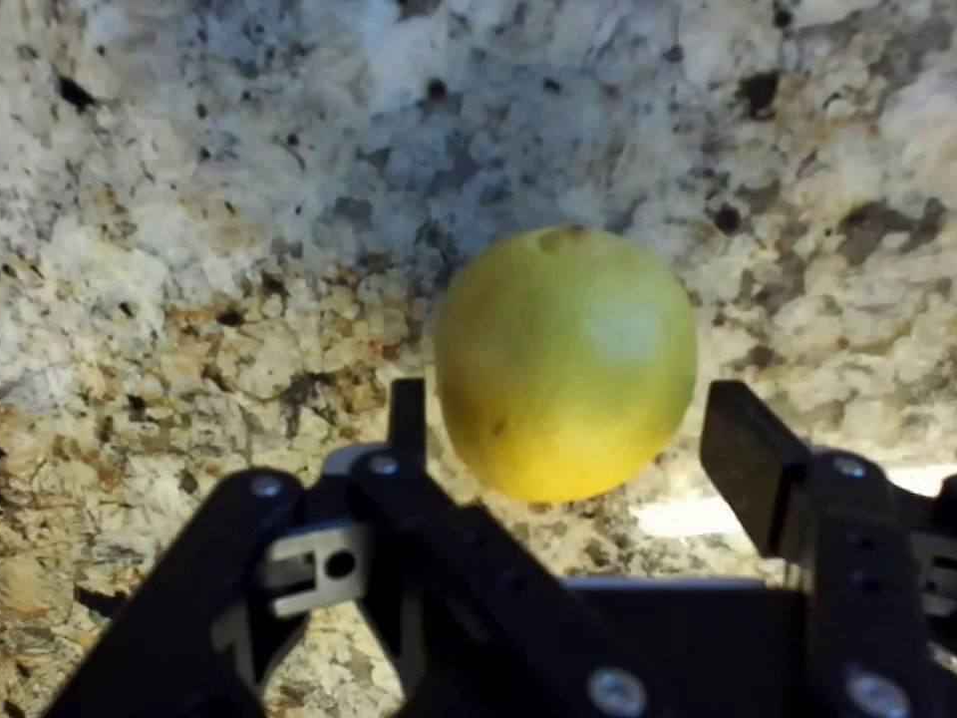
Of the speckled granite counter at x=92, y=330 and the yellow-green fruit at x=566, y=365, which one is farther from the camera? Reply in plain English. I'd go with the speckled granite counter.
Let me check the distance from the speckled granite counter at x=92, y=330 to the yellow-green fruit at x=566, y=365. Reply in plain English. 0.153 m
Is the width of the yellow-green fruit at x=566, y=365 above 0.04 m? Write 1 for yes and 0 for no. 1
